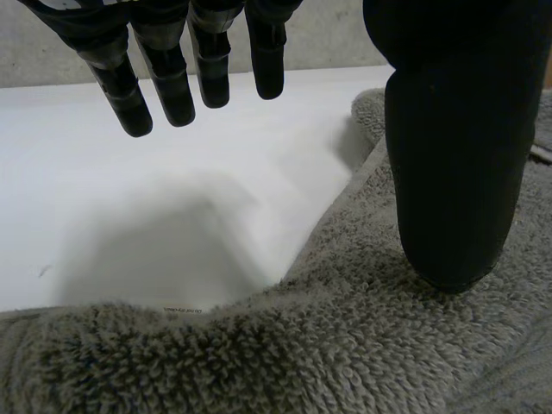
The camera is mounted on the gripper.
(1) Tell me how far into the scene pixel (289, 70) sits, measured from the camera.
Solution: Roughly 74.2 centimetres from the viewpoint.
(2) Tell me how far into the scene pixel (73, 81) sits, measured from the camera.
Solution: Roughly 56.4 centimetres from the viewpoint.
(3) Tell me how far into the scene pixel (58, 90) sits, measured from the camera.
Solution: Roughly 52.2 centimetres from the viewpoint.
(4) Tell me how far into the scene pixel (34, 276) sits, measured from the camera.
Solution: Roughly 15.8 centimetres from the viewpoint.
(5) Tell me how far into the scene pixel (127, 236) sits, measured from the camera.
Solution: Roughly 18.6 centimetres from the viewpoint.
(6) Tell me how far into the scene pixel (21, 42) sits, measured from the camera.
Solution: Roughly 51.1 centimetres from the viewpoint.
